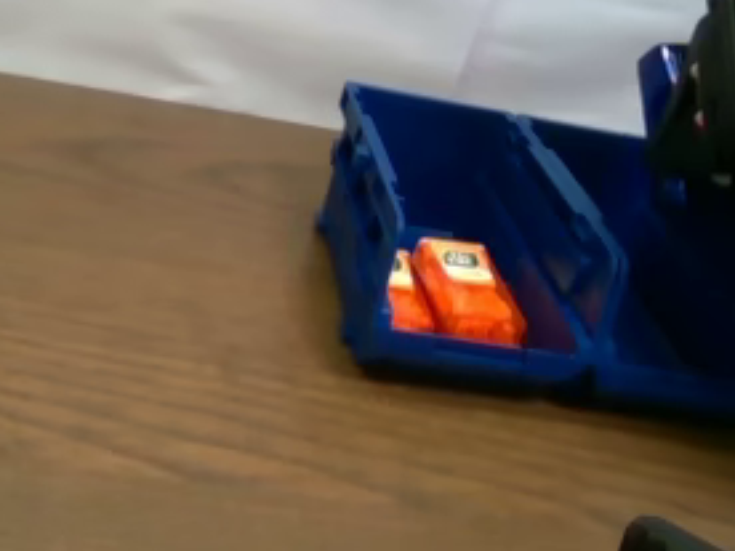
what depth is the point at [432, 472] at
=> Approximately 14.2 in.
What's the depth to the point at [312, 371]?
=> Around 15.3 in.
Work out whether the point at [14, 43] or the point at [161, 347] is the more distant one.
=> The more distant is the point at [14, 43].
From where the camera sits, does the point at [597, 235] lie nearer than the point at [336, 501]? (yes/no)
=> No
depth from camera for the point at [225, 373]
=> Roughly 14.5 in from the viewpoint.
